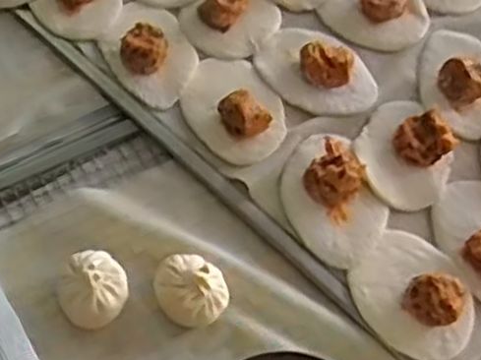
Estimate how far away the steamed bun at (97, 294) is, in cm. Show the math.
Edge pixels: (92, 249), (92, 329)
Physical size ~ 6.0 cm
Size in pixels = 329 - 249 = 80 px
Focal length ~ 780 px
Depth = focal length * physical size / size in pixels = 780 * 6.0 / 80 = 58.5 cm
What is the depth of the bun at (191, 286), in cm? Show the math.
Edge pixels: (153, 290), (228, 290)
Physical size ~ 5.7 cm
Size in pixels = 228 - 153 = 75 px
Depth = focal length * physical size / size in pixels = 780 * 5.7 / 75 = 59.3 cm
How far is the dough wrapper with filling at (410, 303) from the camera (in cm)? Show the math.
Edge pixels: (366, 254), (466, 346)
Physical size ~ 10.5 cm
Size in pixels = sqrt((466 - 366)**2 + (346 - 254)**2) = 136 px
Depth = focal length * physical size / size in pixels = 780 * 10.5 / 136 = 60.2 cm
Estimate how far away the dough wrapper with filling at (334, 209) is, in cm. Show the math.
Edge pixels: (299, 144), (362, 256)
Physical size ~ 10.5 cm
Size in pixels = sqrt((362 - 299)**2 + (256 - 144)**2) = 129 px
Depth = focal length * physical size / size in pixels = 780 * 10.5 / 129 = 63.5 cm
